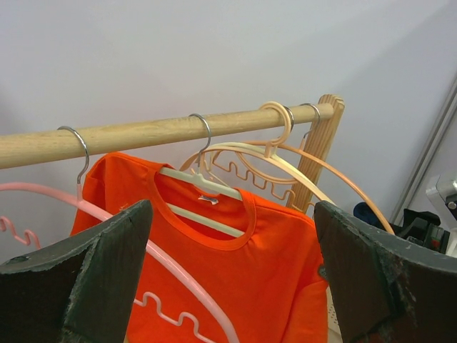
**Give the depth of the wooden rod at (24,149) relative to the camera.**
23.5 centimeters

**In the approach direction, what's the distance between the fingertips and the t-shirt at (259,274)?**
5.1 centimeters

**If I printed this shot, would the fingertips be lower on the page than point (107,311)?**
no

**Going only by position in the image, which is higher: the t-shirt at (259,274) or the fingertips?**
the fingertips

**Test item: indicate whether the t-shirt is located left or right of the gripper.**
right

